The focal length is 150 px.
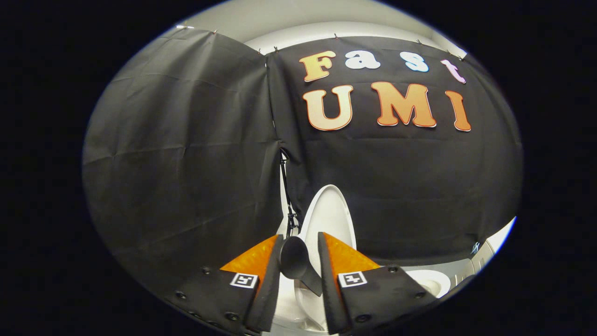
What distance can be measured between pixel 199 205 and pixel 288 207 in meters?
0.77

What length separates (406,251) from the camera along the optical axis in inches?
31.96

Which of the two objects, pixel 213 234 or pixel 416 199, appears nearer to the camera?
pixel 213 234

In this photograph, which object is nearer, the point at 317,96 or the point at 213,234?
the point at 213,234

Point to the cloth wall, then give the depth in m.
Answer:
(186, 163), 0.484 m

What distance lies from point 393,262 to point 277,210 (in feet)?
3.52

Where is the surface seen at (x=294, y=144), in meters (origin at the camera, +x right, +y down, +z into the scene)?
(-0.062, -0.242, 1.075)

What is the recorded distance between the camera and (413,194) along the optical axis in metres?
0.74

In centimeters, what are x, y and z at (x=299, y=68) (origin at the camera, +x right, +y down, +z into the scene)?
(-2.7, -91.7, 89.4)

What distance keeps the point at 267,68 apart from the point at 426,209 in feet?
5.47

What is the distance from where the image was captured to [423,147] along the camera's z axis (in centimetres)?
66.3

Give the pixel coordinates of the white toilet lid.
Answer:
(329, 213)

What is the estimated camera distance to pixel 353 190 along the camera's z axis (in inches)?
37.26

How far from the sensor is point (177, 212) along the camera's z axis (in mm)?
424

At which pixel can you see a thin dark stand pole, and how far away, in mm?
(285, 186), 1171 mm

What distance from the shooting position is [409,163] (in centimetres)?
72.6

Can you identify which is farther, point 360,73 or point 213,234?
point 360,73

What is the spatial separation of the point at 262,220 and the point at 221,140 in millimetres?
589

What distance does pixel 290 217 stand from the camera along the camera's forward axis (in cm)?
122.4

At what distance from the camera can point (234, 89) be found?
0.69m

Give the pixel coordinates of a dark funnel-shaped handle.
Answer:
(295,261)
